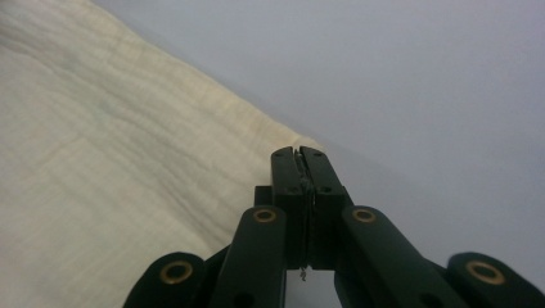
A string stretched from the cloth at (196,127) to the point at (406,91) would measure 0.131 metres.
The estimated depth of the point at (422,126) from the camera is 0.160 metres.
The estimated depth of the cloth at (196,127) from the camera is 0.169 metres.
In this image, the depth of the point at (406,91) is roughly 0.172 metres.
